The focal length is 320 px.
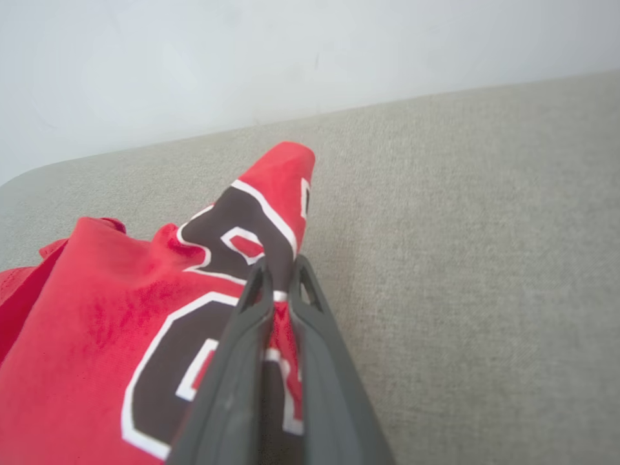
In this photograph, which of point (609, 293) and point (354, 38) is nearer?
point (609, 293)

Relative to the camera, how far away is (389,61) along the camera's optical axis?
1.364 ft

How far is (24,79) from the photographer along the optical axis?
555 millimetres

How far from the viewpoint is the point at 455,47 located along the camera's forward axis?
1.282 feet

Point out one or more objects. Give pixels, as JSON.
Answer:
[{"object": "garment", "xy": [93, 349]}]

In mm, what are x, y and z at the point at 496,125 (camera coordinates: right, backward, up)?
(133, -236, 76)

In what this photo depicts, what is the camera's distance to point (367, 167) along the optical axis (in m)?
0.24

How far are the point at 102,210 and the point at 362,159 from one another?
0.898ft

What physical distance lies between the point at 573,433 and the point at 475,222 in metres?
0.10

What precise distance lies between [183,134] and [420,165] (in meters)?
0.47

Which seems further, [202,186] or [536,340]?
[202,186]

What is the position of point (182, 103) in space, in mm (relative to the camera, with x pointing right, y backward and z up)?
(-209, -522, 211)

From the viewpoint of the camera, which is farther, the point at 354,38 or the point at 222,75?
the point at 222,75

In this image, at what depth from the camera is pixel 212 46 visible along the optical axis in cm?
44.8

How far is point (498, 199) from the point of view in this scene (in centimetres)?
18.5

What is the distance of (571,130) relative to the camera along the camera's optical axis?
0.21 metres

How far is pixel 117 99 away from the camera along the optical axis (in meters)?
0.55

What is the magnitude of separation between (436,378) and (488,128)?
0.19m
